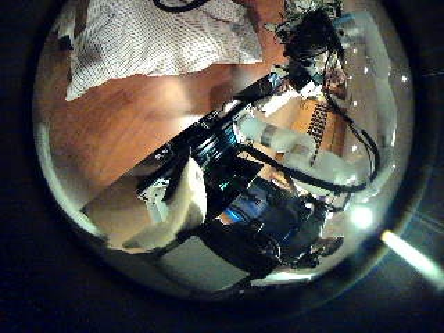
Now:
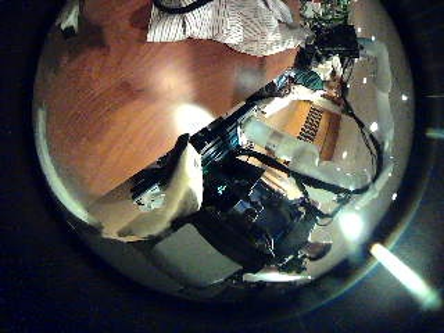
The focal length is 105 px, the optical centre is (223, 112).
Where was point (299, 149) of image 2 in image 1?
[291, 142]
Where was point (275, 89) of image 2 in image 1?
[272, 87]
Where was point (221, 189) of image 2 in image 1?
[222, 186]
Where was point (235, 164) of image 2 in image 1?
[234, 161]
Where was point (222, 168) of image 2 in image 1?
[222, 166]
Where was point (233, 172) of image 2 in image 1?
[234, 170]
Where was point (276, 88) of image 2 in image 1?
[273, 86]
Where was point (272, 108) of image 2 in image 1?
[272, 107]
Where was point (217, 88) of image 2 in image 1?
[202, 88]
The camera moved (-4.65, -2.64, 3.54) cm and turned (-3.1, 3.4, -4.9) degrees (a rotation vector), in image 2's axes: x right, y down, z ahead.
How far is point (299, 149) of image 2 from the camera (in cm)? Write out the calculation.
Match in image 1: (291, 142)
Lens distortion: too large to triangulate
Depth ≈ 30.0 cm
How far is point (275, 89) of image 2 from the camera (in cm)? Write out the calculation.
Match in image 1: (272, 87)
Lens distortion: small
With the camera's turn undone = (272, 87) rotated by (3.1, -3.4, 4.9) degrees = (267, 86)
Disparity in x = 267 - 275 = -8 px, too small to triangulate
Depth ≈ 77.7 cm
